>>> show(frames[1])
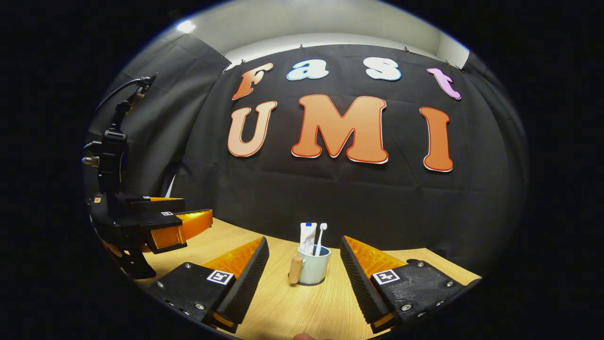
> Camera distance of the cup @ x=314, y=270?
about 0.277 meters
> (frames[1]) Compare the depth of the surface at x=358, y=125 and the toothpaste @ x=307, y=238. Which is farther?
the surface at x=358, y=125
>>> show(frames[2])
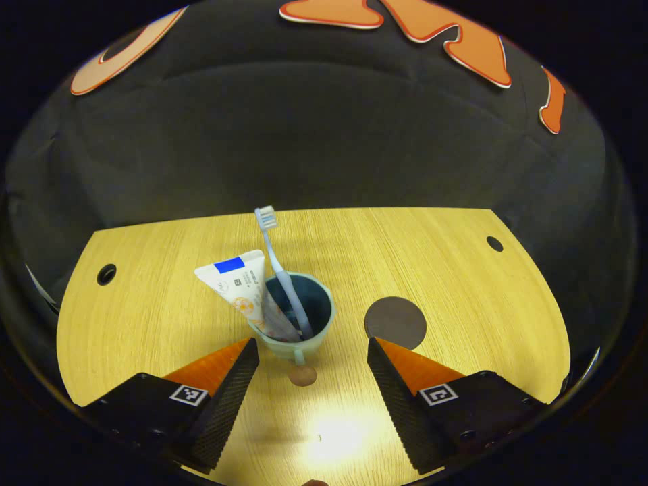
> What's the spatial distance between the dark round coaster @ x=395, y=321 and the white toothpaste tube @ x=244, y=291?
about 0.245 meters
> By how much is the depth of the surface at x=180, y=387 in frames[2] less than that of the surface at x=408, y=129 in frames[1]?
0.403 meters
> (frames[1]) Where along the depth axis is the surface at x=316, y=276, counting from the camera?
about 0.278 meters
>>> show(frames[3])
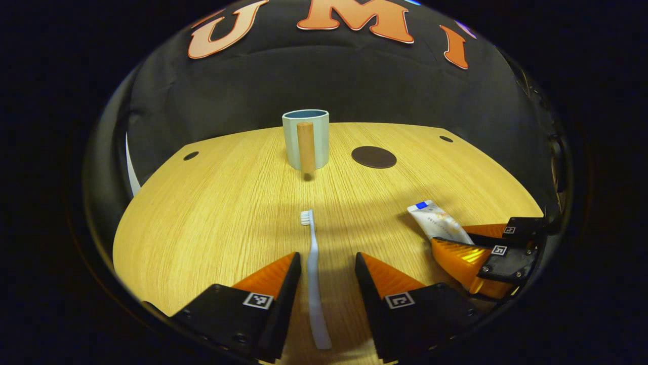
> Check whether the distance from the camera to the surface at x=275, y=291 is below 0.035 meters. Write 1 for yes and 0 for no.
0
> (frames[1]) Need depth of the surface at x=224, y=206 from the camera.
about 0.708 meters
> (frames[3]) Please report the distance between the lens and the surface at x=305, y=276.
about 0.142 meters
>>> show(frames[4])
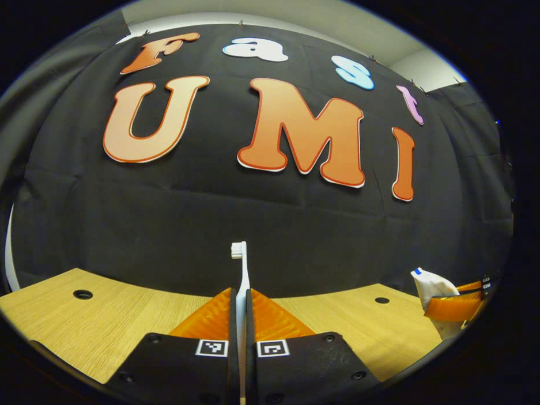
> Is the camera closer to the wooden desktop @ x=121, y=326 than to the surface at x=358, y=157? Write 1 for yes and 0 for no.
1
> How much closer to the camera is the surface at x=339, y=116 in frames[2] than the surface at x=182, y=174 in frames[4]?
0.147 meters
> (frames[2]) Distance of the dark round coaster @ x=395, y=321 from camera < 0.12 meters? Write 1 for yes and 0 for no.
0
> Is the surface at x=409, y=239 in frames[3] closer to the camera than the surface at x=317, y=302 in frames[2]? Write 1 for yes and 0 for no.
1
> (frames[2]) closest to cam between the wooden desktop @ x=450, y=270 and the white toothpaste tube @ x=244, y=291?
the white toothpaste tube
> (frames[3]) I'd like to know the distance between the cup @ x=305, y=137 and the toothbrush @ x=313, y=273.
about 0.201 meters
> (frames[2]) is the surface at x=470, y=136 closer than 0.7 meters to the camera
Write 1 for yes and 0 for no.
1
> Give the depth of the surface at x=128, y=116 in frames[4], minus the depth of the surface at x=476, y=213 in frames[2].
-0.177 meters
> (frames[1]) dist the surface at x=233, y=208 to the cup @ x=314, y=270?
about 0.558 meters
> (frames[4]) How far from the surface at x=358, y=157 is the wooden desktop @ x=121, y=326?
about 0.781 meters
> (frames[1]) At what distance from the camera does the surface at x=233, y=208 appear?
about 0.688 meters
